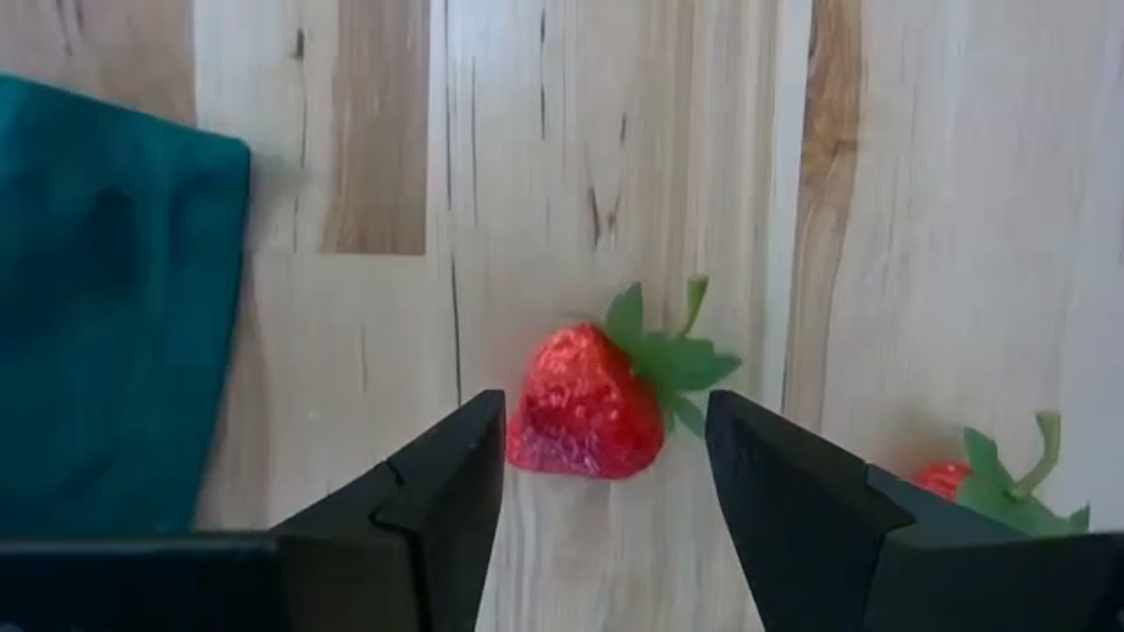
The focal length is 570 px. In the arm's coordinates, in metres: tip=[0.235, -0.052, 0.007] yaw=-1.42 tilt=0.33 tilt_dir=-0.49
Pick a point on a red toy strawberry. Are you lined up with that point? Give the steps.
Red toy strawberry: at (592, 399)
Where the gripper would land: (614, 416)
Error right in the image ≈ -0.004 m
Error up in the image ≈ 0.004 m
Image right, in the arm's axes = (cos(yaw), sin(yaw)) = (cos(-1.42), sin(-1.42)) = (0.150, -0.989)
Image up, in the arm's axes = (-sin(yaw), cos(yaw)) = (0.989, 0.150)
Move = error right × image right + error up × image up = -0.004 × (0.150, -0.989) + 0.004 × (0.989, 0.150) = (0.003, 0.005) m
Target = tip + move = (0.235, -0.052) + (0.003, 0.005) = (0.238, -0.047) m
Length of the move = √(0.003² + 0.005²) = 0.006 m
Lined up (within 0.02 m)? 0.006 < 0.02, so yes
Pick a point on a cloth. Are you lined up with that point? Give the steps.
Cloth: at (108, 299)
Where the gripper would land: (614, 416)
Error right in the image ≈ -0.095 m
Error up in the image ≈ 0.023 m
Image right, in the arm's axes = (cos(yaw), sin(yaw)) = (cos(-1.42), sin(-1.42)) = (0.150, -0.989)
Image up, in the arm's axes = (-sin(yaw), cos(yaw)) = (0.989, 0.150)
Move = error right × image right + error up × image up = -0.095 × (0.150, -0.989) + 0.023 × (0.989, 0.150) = (0.008, 0.097) m
Target = tip + move = (0.235, -0.052) + (0.008, 0.097) = (0.243, 0.045) m
Length of the move = √(0.008² + 0.097²) = 0.097 m
Lined up (within 0.02 m)? 0.097 ≥ 0.02, so no
